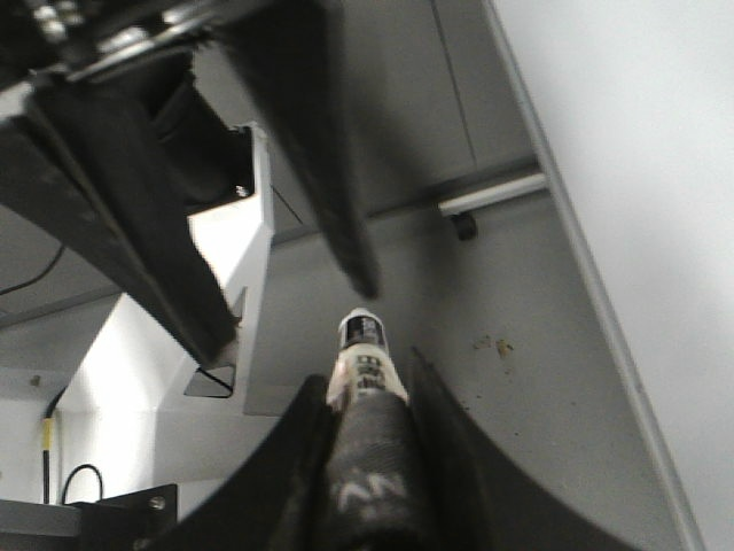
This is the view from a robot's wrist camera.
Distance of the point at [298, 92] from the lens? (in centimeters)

I'd estimate 13.8 centimeters.

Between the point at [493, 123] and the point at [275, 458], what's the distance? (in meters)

Just about 1.066 meters.

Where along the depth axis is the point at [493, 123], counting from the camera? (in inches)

Close to 42.3 inches.

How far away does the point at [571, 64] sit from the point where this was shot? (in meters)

About 0.480 meters from the camera.

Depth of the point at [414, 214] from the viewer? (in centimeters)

It's 134.2 centimeters away.

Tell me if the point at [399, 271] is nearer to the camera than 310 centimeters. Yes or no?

Yes.

